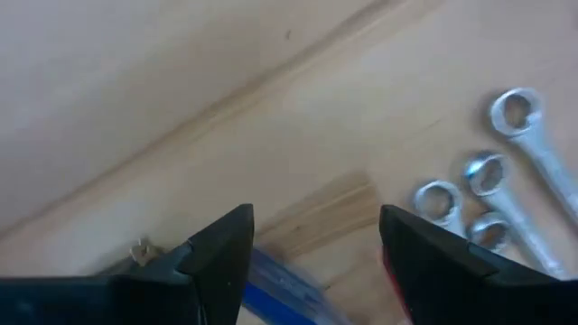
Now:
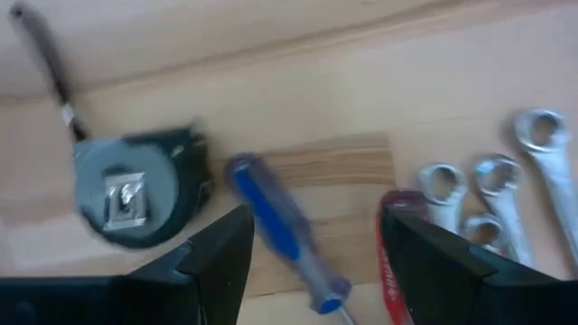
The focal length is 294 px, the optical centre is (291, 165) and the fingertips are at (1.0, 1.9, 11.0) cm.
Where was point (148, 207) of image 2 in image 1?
out of view
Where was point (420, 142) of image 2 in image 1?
[401, 167]
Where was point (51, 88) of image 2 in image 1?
out of view
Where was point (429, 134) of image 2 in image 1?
[408, 156]
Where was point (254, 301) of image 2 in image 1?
out of view
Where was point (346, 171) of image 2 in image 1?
[335, 224]
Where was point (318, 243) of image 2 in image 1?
[333, 308]
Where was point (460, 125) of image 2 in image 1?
[435, 134]
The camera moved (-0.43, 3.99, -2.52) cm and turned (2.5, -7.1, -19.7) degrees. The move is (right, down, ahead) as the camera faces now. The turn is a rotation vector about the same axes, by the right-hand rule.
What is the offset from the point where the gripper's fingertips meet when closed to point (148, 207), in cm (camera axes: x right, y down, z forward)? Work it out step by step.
Match in image 1: out of view, so can't triangulate
Depth by eye ≈ 14.2 cm
Right of the camera = (x - centre x) · depth / focal length = (148 - 291) · 14.2 / 294 = -6.9 cm
Down from the camera = (y - centre y) · depth / focal length = (207 - 165) · 14.2 / 294 = 2.0 cm
From the fingertips = (right, down, depth) - fingertips = (-6.9, 2.0, 14.2) - (1.0, 1.9, 11.0) = (-7.9, 0.1, 3.2) cm
Between the fingers? no
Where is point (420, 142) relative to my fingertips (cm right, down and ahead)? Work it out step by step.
Match in image 1: (401, 167)
Lens distortion: small
Corrected for the turn = (401, 167) rotated by (-2.5, 7.1, 19.7) degrees = (435, 226)
Shift in y = 226 - 142 = 84 px
Pixels from centre = 226 - 165 = 61 px
Depth = (focal length · move down - pixels from centre · move ahead) / shift = (294 · 3.99 - 61 · (-2.52)) / 84 = (1173.06 - (-153.72)) / 84 = 1326.78 / 84 = 15.8 cm
Right of the camera = (x - centre x) · depth / focal length = (420 - 291) · 15.8 / 294 = 6.9 cm
Down from the camera = (y - centre y) · depth / focal length = (142 - 165) · 15.8 / 294 = -1.2 cm
From the fingertips = (right, down, depth) - fingertips = (6.9, -1.2, 15.8) - (1.0, 1.9, 11.0) = (5.9, -3.1, 4.8) cm
Between the fingers? no
